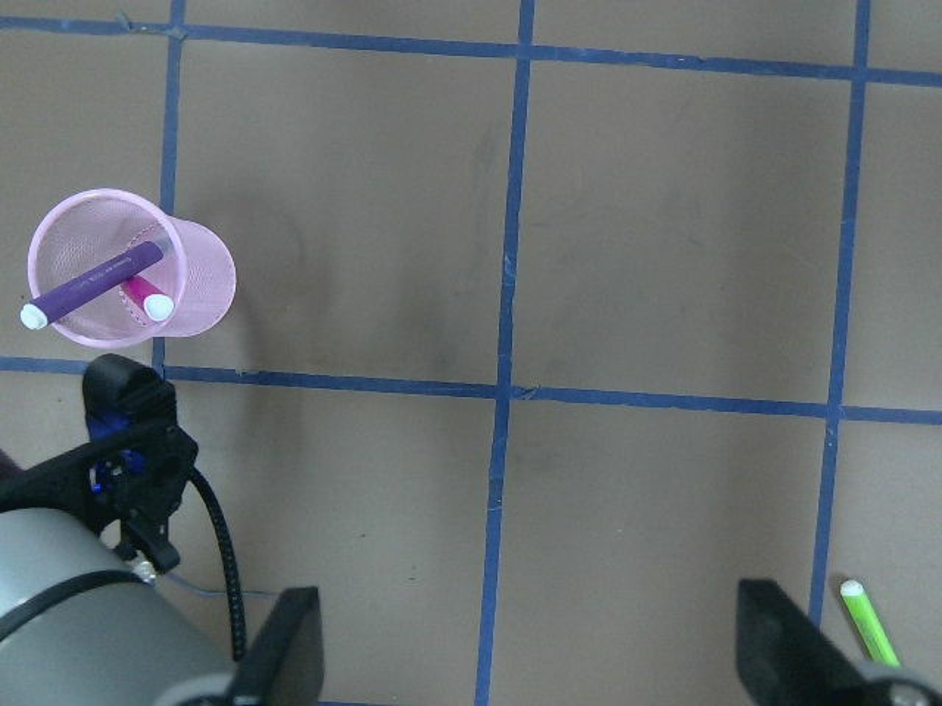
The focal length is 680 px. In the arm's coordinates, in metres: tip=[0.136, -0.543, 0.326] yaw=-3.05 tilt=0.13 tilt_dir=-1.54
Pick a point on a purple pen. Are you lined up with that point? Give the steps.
Purple pen: pixel (103, 278)
Spot straight below the gripper: (489, 442)
Error right in the image ~ -0.223 m
Error up in the image ~ 0.112 m
Image right, in the arm's axes = (cos(yaw), sin(yaw)) = (cos(-3.05), sin(-3.05)) = (-0.996, -0.091)
Image up, in the arm's axes = (-sin(yaw), cos(yaw)) = (0.091, -0.996)
Move = error right * image right + error up * image up = -0.223 * (-0.996, -0.091) + 0.112 * (0.091, -0.996) = (0.232, -0.091) m
Target = tip + move = (0.136, -0.543) + (0.232, -0.091) = (0.368, -0.634) m
Length of the move = sqrt(0.232**2 + (-0.091)**2) = 0.249 m
Lined up (within 0.02 m)? 0.249 >= 0.02, so no
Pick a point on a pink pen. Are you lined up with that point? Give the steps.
Pink pen: pixel (139, 290)
Spot straight below the gripper: (489, 442)
Error right in the image ~ -0.207 m
Error up in the image ~ 0.105 m
Image right, in the arm's axes = (cos(yaw), sin(yaw)) = (cos(-3.05), sin(-3.05)) = (-0.996, -0.091)
Image up, in the arm's axes = (-sin(yaw), cos(yaw)) = (0.091, -0.996)
Move = error right * image right + error up * image up = -0.207 * (-0.996, -0.091) + 0.105 * (0.091, -0.996) = (0.216, -0.086) m
Target = tip + move = (0.136, -0.543) + (0.216, -0.086) = (0.352, -0.629) m
Length of the move = sqrt(0.216**2 + (-0.086)**2) = 0.232 m
Lined up (within 0.02 m)? 0.232 >= 0.02, so no
